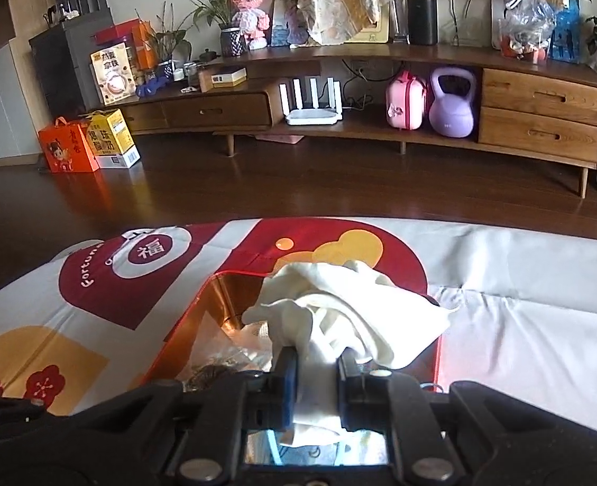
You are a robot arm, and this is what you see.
Query: Tell me how far it is between the cream cloth at x=354, y=311 and the desk at x=565, y=306. Answer in metres. Leave out the unit.
Result: 0.28
Query: dist the point at x=498, y=372 to the point at x=126, y=209 in metres? Leave out the unit.
Result: 1.62
Query: how far is it the point at x=460, y=90 to the point at x=323, y=60
Answer in metres. Leave out the unit.
Result: 0.58
Query: How far does the camera sit from the point at x=323, y=60 in metres? Leave out the unit.
Result: 1.52
Query: Find the distance between the desk at x=565, y=306 and the camera. Answer in metres. Leave out the unit.
Result: 0.30
Query: please estimate depth for the cream cloth at x=354, y=311
Answer in metres. Leave out the unit.
Result: 0.14
Query: Tell me if the point at x=126, y=209 is nearer to the camera than 2 meters. (yes/no)
Result: Yes.
